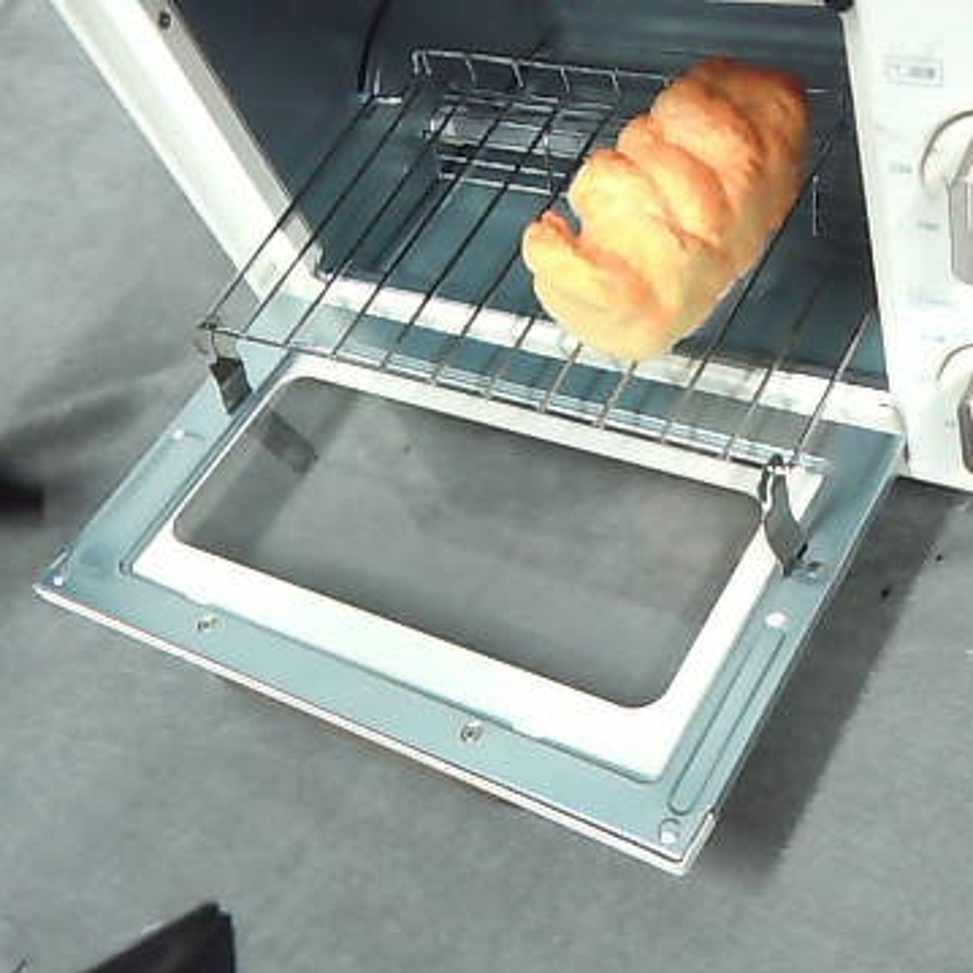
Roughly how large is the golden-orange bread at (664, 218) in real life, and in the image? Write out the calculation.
True span: about 11.0 cm
Edge pixels: (566, 328), (792, 76)
Span in pixels = sqrt((792 - 566)^2 + (328 - 76)^2) = 338 px
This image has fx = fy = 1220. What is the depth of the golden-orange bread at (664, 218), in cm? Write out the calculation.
Depth = focal length * true span / span in pixels = 1220 * 11.0 / 338 = 39.7 cm
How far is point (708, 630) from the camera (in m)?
0.422
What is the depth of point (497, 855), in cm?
40.9
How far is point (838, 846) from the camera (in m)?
0.378
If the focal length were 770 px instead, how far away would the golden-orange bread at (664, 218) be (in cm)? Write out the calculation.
Depth = focal length * true span / span in pixels = 770 * 11.0 / 338 = 25.1 cm
